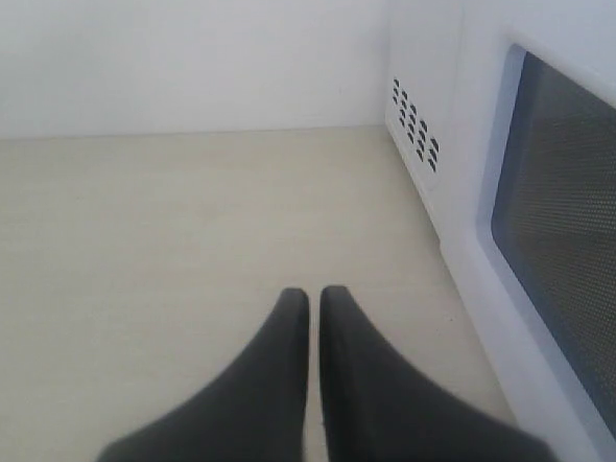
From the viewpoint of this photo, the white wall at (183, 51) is 586 millimetres away.
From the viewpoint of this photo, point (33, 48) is 576 millimetres away.
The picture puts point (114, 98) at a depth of 617 millimetres.
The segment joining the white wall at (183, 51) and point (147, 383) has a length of 393 millimetres.
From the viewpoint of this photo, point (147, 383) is 338 millimetres away.
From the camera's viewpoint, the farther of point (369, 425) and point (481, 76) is point (481, 76).
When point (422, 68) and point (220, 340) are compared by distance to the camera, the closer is point (220, 340).
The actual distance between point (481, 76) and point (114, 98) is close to 454 millimetres.
